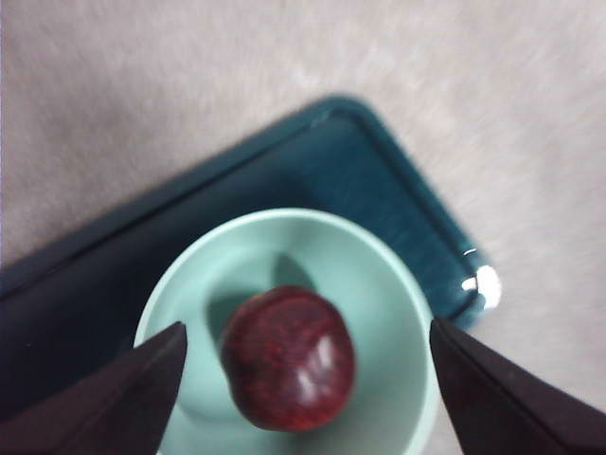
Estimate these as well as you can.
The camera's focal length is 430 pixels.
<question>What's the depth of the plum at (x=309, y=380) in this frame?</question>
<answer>Approx. 0.166m.</answer>
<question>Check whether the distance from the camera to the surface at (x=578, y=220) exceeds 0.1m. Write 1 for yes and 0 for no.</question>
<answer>1</answer>
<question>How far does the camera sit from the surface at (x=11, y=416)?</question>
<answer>Approx. 0.186m.</answer>
